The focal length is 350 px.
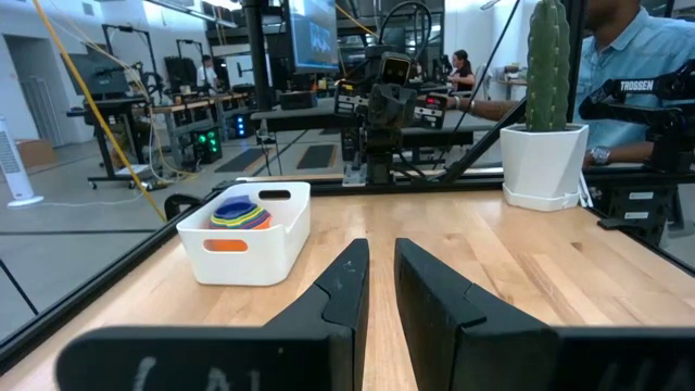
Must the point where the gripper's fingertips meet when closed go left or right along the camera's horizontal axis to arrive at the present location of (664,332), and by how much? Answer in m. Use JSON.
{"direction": "right", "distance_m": 0.021}

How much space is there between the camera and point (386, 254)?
1.642 feet

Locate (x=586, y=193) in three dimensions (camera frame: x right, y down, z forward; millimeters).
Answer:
(432, -9, 636)

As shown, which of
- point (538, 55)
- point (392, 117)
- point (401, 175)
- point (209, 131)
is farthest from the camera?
point (209, 131)

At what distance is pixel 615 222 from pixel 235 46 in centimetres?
566.3

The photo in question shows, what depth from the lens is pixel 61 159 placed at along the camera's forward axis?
524.1 cm

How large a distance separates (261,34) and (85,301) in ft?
3.081

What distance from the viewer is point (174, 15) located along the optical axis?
17.039 ft

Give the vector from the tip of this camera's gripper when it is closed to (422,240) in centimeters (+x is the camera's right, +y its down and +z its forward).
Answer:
(10.1, 4.5, 42.9)

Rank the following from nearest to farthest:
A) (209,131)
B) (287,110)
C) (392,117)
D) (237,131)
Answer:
(392,117) < (287,110) < (209,131) < (237,131)

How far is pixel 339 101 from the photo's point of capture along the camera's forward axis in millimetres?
574

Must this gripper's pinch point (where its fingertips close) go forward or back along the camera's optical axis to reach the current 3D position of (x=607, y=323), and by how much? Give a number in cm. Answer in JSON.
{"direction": "forward", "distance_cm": 23.0}

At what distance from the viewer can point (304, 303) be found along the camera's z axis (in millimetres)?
67

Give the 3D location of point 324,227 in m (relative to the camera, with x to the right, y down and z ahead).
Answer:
(-0.045, 0.049, 0.607)

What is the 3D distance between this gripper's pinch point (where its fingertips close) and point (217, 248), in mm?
362

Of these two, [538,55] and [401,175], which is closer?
[538,55]

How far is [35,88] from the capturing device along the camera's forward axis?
502.3 centimetres

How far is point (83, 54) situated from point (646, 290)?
16.196ft

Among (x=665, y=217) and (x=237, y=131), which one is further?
(x=237, y=131)

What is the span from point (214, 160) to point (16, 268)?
2.815m

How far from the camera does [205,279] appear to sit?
0.448 metres

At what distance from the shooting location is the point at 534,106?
60.6 centimetres

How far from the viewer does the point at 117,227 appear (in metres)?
2.900

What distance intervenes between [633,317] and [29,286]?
2837 mm

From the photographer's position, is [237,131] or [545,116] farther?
[237,131]

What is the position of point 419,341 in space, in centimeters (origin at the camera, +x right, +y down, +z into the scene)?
(1.6, 3.3, 8.0)

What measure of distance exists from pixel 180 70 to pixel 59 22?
4.649 ft
